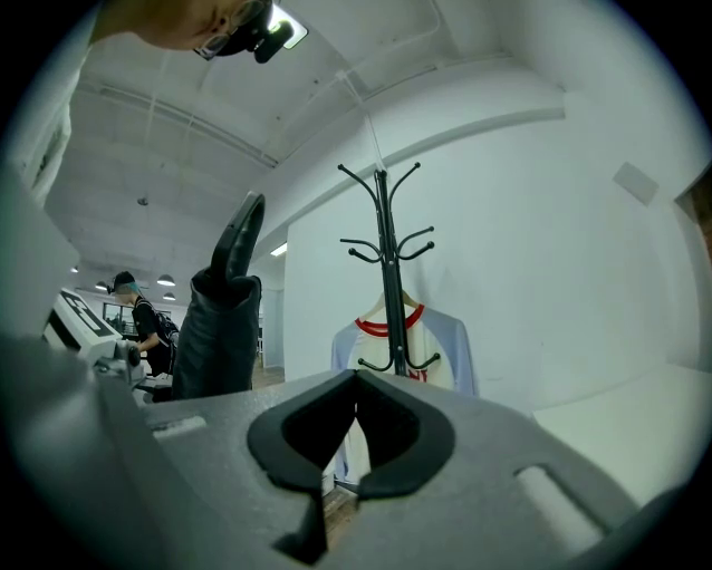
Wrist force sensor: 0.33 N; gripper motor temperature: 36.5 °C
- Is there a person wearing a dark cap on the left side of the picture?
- Yes, a person in a dark cap is on the left.
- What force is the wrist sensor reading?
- 0.33 N
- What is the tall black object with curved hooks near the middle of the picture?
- A coat rack
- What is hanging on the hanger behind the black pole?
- A shirt with a red collar
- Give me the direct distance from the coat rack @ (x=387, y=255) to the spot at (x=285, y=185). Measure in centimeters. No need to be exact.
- They're about 215 cm apart.
